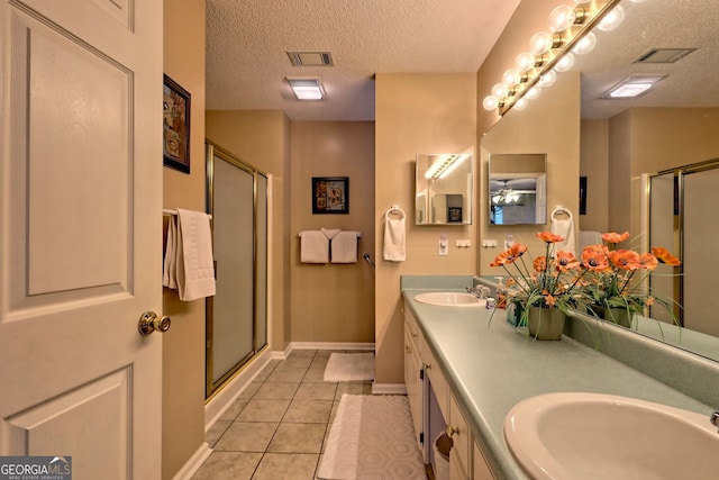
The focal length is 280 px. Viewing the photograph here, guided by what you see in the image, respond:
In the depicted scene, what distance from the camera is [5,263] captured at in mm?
545

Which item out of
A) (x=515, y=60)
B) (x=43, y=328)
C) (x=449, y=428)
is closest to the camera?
(x=43, y=328)

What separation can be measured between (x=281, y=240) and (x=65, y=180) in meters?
2.32

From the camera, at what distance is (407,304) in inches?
75.8

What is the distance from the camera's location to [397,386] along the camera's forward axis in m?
2.23

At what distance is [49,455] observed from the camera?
0.61m

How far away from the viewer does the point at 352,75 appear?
2285 millimetres

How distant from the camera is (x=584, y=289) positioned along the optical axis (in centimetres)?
106

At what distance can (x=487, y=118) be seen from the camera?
2.04m

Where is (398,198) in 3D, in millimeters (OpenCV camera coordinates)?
(305, -327, 2242)

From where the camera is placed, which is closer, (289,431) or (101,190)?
(101,190)

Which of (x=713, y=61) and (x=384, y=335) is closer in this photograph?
(x=713, y=61)

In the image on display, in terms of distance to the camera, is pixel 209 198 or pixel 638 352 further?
pixel 209 198

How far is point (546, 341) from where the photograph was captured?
3.54 ft

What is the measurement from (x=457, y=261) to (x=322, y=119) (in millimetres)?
2105

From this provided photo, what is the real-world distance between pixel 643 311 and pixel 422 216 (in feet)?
4.68

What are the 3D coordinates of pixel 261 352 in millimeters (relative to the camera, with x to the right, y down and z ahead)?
(-932, 1066, 2703)

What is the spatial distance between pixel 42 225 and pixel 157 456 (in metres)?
0.77

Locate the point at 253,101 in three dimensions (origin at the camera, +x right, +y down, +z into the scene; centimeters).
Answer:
(-102, -132, 273)

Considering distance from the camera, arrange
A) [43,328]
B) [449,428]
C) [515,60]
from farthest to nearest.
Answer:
[515,60]
[449,428]
[43,328]

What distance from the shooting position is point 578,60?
46.4 inches

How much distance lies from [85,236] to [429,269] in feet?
6.50

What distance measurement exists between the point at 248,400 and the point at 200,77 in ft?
7.15
